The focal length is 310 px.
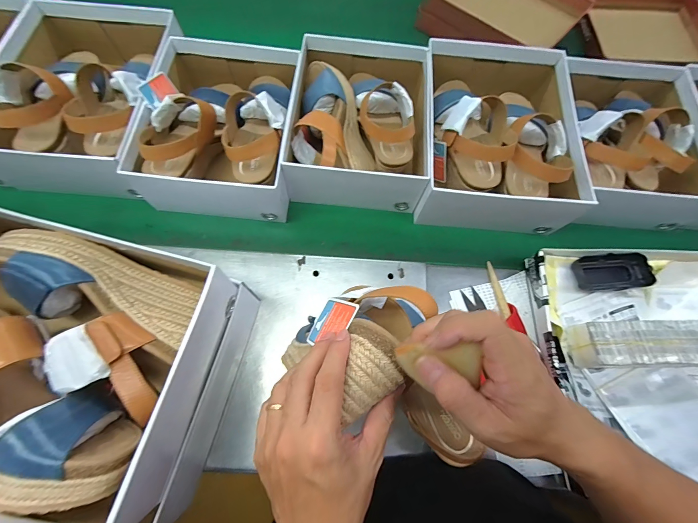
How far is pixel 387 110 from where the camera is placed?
56.1 cm

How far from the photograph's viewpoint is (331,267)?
480 millimetres

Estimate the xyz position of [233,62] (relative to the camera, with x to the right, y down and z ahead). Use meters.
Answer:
(-0.200, -0.344, 0.534)

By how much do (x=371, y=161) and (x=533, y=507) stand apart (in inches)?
18.50

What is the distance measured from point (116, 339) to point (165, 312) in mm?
45

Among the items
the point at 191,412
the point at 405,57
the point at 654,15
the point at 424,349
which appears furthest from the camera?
the point at 654,15

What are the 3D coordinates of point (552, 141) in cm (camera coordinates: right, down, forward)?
(31.1, -18.3, 47.3)

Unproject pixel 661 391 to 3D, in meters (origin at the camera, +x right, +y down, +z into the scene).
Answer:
(0.434, 0.181, 0.429)

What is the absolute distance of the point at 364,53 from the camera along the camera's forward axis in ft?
1.795

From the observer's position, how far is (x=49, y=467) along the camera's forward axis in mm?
221

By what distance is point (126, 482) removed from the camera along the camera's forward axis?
216 millimetres

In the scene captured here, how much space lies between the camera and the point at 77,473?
0.735 ft

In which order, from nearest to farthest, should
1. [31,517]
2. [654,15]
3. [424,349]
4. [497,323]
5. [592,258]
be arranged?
[497,323] → [424,349] → [31,517] → [592,258] → [654,15]

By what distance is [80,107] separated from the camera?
1.473ft

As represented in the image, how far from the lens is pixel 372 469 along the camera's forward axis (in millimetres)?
212

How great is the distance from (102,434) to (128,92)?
1.444 feet

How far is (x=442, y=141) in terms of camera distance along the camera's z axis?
1.614 feet

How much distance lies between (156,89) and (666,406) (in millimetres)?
863

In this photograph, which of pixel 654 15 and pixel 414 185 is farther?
pixel 654 15

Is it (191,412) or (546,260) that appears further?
(546,260)

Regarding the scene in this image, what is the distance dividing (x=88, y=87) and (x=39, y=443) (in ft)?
1.594

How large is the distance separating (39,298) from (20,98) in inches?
16.41

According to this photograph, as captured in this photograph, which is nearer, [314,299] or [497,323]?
[497,323]
